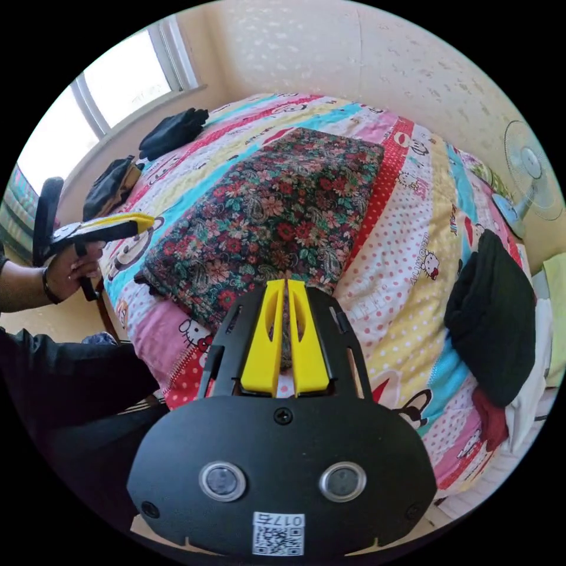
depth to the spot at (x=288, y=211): 238 mm.
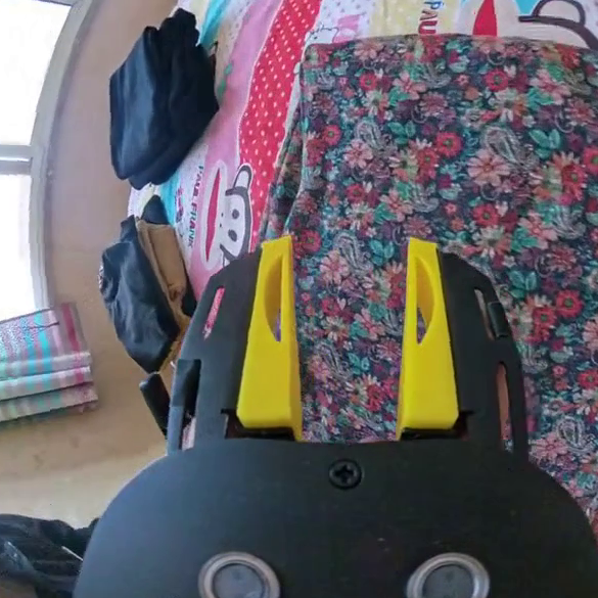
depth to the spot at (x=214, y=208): 505 mm.
